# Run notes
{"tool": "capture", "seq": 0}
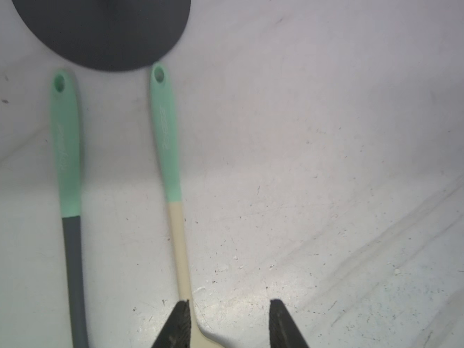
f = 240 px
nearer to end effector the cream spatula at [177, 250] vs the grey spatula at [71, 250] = the cream spatula
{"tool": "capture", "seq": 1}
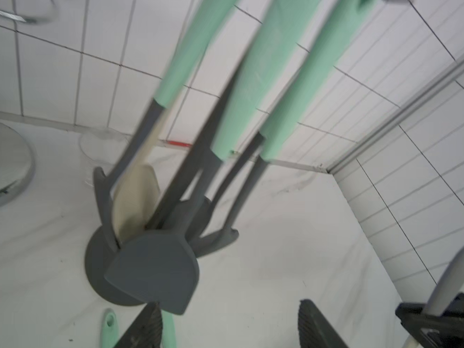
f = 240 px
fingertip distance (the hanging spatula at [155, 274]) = 0.174 m
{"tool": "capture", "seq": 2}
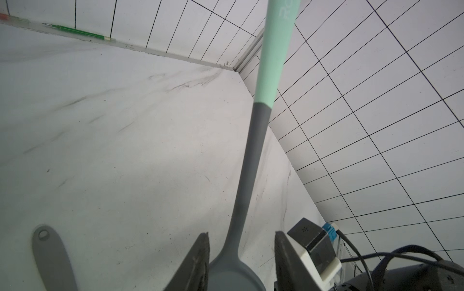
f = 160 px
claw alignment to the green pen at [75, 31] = 0.301 m left, 0.127 m up
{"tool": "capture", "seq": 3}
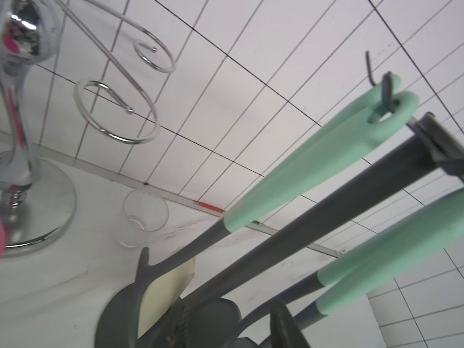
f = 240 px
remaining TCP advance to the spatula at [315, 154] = 0.049 m
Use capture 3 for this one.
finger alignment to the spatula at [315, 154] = 0.045 m right, 0.043 m up
